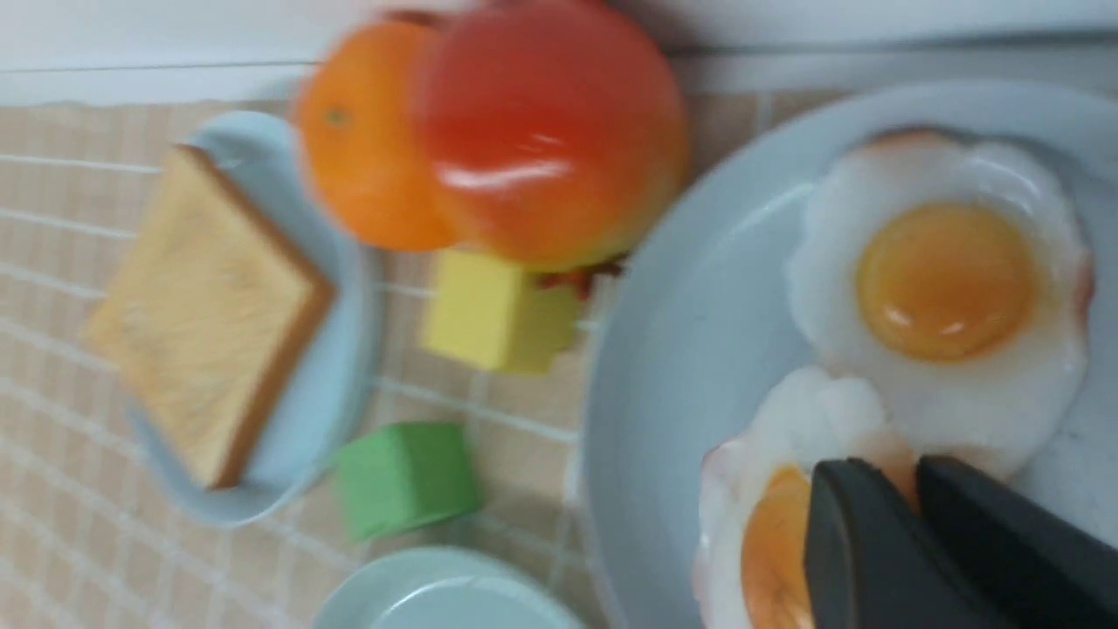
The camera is 22 cm above the table.
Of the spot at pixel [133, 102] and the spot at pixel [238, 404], the spot at pixel [238, 404] is higher.
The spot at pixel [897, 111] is 2 cm above the table.
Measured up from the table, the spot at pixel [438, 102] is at 8 cm.
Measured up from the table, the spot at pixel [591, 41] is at 6 cm.
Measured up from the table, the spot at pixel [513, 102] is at 8 cm.
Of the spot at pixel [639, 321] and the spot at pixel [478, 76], the spot at pixel [639, 321] is lower.
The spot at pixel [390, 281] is 0 cm above the table.
